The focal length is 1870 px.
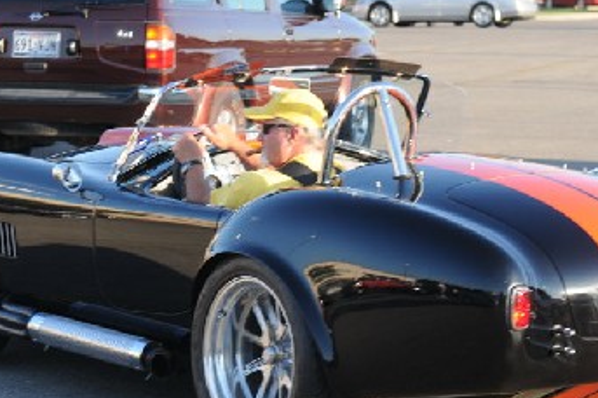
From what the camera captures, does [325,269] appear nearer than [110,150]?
Yes

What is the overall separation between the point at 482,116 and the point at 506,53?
13596mm

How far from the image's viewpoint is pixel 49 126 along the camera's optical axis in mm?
12887

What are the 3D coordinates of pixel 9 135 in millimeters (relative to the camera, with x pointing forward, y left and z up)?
(13182, 2036, 448)

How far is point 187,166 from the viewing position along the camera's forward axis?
264 inches

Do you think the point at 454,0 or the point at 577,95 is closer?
the point at 577,95

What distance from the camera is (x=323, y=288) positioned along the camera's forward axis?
578 cm

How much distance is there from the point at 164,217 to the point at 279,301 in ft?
2.66

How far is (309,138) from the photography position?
667cm

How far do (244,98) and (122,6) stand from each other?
19.0ft

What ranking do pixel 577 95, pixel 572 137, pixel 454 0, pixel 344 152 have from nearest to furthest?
pixel 344 152 → pixel 572 137 → pixel 577 95 → pixel 454 0

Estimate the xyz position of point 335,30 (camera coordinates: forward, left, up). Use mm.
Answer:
(15206, -297, 1363)

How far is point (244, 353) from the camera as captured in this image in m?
6.22

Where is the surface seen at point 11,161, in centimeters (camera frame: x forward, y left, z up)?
(735, 113, 15)

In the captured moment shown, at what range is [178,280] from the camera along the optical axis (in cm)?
649

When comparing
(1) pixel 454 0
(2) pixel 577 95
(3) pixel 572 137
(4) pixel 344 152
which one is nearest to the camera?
(4) pixel 344 152

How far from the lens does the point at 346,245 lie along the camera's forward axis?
18.9 feet

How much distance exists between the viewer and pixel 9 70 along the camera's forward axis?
12.8 meters

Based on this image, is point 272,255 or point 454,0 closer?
point 272,255

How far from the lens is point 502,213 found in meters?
5.85

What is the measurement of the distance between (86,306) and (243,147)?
836 mm

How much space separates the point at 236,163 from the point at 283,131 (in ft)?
1.01

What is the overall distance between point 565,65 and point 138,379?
22.9 metres
